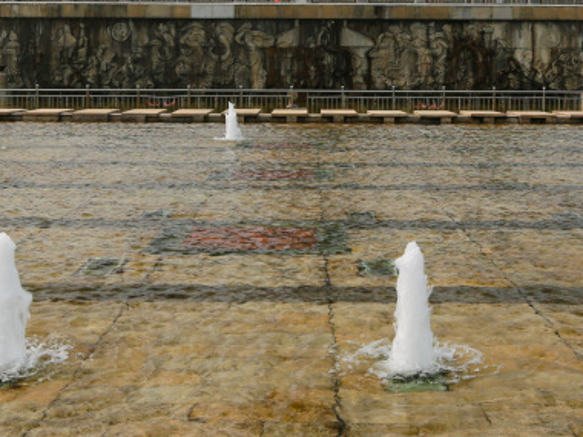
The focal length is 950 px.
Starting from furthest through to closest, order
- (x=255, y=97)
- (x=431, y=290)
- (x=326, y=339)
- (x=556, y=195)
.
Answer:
(x=255, y=97) → (x=556, y=195) → (x=431, y=290) → (x=326, y=339)

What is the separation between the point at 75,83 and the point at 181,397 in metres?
24.5

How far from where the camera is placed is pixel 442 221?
32.2ft

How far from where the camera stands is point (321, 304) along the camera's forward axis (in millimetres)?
6603

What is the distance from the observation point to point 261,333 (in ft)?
19.5

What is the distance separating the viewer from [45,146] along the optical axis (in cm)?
1740

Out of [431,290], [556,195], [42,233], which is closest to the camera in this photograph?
[431,290]

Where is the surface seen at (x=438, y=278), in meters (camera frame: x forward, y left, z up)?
(7.35, -1.13, -0.45)

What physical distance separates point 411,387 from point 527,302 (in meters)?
1.93

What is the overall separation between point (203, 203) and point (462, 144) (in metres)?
7.92

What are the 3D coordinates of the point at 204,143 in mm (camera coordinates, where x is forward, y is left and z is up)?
(17904, 1626, 1437)

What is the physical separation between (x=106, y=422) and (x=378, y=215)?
5.97 meters

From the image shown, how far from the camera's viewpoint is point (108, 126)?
70.4 feet

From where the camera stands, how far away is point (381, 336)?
231 inches

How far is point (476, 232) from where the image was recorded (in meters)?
9.22

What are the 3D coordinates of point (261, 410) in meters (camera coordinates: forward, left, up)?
(4.69, 0.14, -0.90)

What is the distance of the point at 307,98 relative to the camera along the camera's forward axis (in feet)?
86.1

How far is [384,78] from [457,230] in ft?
62.2

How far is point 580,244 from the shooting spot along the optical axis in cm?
861

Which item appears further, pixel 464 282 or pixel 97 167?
pixel 97 167

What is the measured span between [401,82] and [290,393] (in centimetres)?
2353

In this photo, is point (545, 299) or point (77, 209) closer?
point (545, 299)

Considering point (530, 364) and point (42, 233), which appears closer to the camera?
point (530, 364)
